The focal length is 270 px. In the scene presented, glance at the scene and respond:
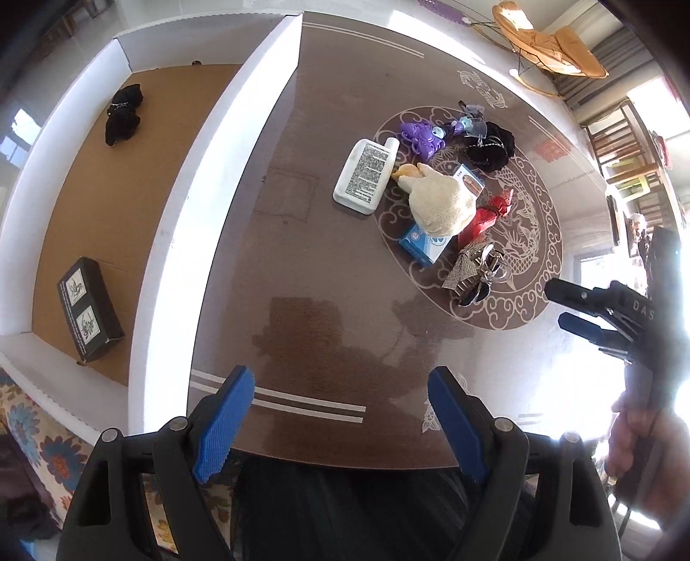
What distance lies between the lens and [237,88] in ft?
0.512

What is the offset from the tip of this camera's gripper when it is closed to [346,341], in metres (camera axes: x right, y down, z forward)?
(0.009, 0.008, 0.137)

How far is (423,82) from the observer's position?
303 millimetres

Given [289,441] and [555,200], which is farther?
[555,200]

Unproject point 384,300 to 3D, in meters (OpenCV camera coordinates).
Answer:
(0.050, 0.001, 0.276)

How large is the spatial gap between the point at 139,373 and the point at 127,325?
12.7 centimetres

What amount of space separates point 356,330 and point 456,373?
13.8 cm

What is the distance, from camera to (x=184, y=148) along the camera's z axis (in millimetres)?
239

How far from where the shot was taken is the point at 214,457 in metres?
0.069

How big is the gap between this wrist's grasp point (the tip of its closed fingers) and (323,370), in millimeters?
138

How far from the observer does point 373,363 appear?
272 mm

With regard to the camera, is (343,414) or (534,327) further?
(534,327)

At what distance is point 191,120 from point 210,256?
0.193 meters

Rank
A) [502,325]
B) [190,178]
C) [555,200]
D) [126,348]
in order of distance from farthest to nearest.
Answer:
[555,200], [502,325], [126,348], [190,178]

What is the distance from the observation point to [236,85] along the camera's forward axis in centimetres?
15.6

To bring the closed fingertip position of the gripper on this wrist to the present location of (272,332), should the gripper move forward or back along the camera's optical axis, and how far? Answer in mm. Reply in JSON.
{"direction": "forward", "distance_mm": 125}

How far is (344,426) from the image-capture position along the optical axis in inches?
10.40

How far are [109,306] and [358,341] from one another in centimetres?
28.0

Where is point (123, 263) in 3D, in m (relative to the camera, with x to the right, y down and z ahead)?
(-0.238, -0.040, 0.224)

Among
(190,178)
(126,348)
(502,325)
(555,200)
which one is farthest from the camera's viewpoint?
(555,200)

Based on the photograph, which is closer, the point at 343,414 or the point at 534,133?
the point at 343,414

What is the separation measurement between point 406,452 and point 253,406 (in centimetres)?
18.7

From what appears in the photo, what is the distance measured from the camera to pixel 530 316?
1.032 feet

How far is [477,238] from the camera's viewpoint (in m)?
0.274

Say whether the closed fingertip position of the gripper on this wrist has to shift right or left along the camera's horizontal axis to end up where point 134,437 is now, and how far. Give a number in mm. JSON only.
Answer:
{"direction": "left", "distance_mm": 68}

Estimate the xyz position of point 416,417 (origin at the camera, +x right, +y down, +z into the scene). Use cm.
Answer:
(9.2, 13.7, 27.8)

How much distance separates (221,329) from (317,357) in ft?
0.331
